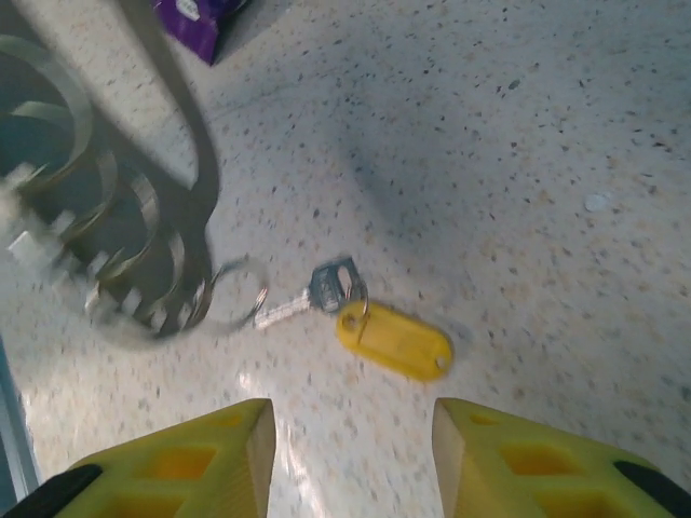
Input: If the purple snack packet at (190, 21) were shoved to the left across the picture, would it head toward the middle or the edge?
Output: the edge
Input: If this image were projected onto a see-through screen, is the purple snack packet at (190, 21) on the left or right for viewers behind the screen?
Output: right
